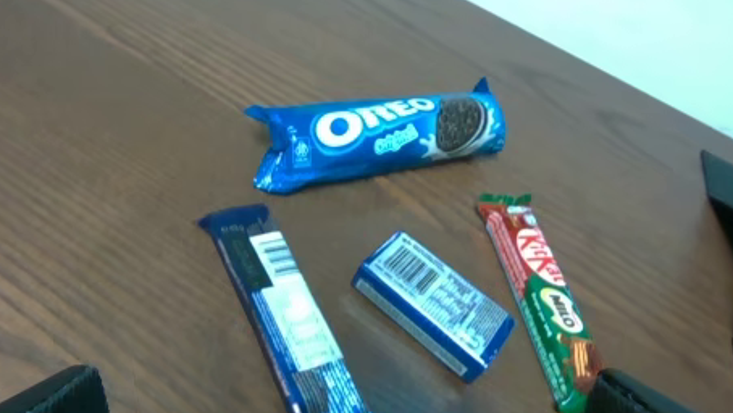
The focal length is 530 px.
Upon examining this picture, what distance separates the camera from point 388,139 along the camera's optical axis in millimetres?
313

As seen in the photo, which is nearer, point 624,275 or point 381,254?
point 381,254

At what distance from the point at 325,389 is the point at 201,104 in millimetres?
204

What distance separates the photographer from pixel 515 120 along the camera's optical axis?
44.4 centimetres

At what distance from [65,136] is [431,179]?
0.223m

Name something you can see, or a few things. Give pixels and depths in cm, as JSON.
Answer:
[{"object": "blue striped bar", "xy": [294, 346], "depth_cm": 22.1}]

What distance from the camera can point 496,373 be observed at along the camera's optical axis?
0.882ft

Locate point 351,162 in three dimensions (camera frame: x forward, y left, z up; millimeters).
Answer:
(305, 9, 26)

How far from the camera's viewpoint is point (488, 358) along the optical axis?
24.7cm

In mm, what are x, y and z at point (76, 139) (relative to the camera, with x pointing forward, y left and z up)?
(280, 159, 37)

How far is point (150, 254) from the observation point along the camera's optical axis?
24.9 cm

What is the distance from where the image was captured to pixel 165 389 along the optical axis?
0.210 metres

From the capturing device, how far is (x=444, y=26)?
1.708ft

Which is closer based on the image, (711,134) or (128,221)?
(128,221)

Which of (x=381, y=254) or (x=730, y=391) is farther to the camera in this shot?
(x=730, y=391)

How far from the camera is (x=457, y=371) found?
0.835 feet

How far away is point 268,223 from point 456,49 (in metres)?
0.310

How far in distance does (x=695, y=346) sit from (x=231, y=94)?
33.6cm
